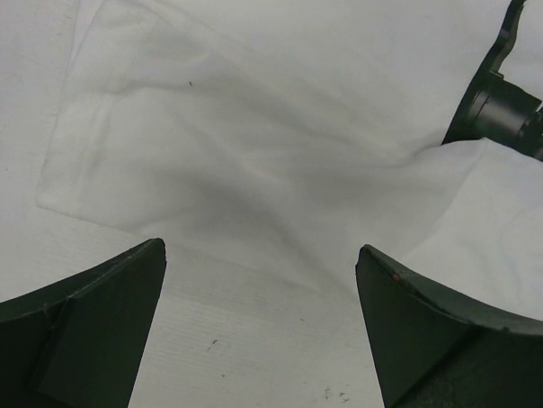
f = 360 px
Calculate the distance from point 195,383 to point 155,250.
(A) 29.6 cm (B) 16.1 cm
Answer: (B) 16.1 cm
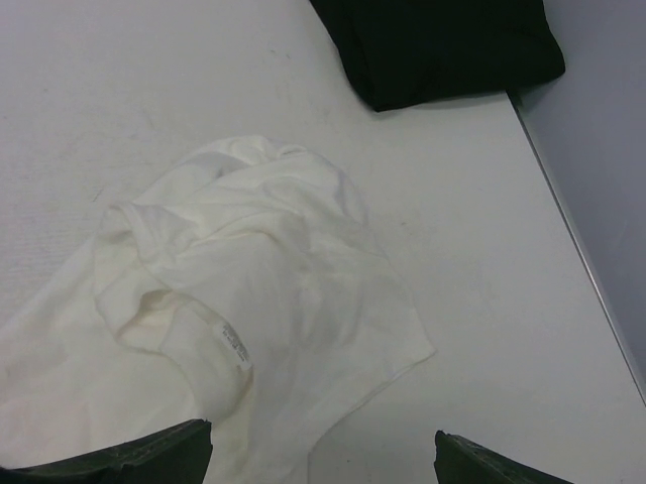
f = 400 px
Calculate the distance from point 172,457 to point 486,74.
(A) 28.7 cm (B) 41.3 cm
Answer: (B) 41.3 cm
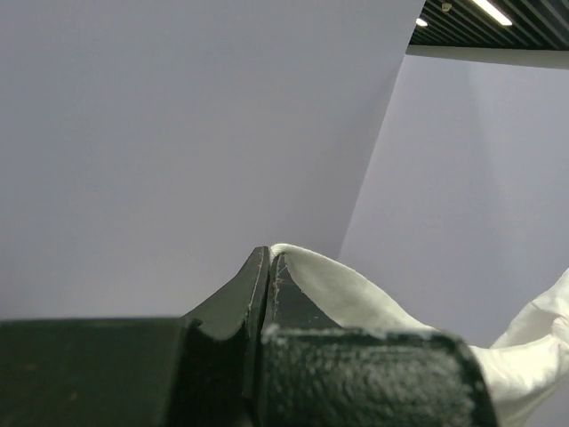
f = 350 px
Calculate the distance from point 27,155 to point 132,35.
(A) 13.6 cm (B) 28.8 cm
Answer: (B) 28.8 cm
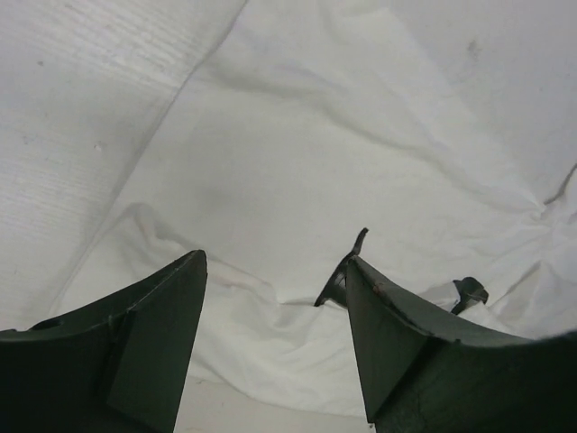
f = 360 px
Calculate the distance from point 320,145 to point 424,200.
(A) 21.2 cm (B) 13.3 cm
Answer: (B) 13.3 cm
